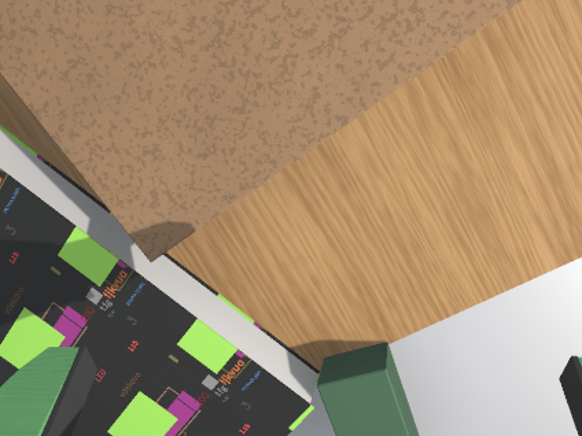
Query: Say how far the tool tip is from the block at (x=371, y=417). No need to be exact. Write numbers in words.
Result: fourteen centimetres
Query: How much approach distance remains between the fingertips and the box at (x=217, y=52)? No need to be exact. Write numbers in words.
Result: thirteen centimetres
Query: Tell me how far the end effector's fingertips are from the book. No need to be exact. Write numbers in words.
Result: seventeen centimetres
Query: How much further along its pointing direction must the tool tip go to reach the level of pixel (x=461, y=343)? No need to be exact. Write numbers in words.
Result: nine centimetres
